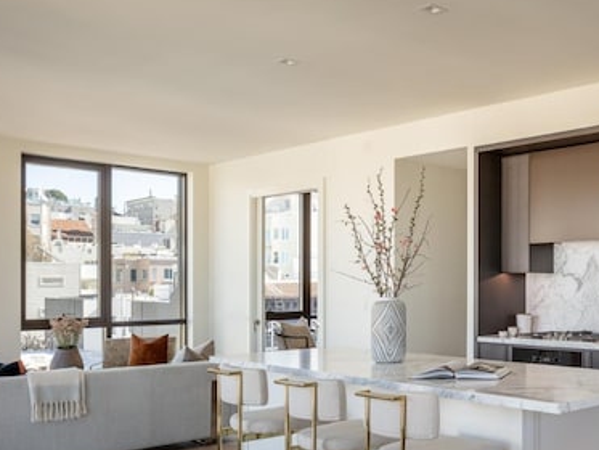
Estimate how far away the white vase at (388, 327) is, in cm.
392.6
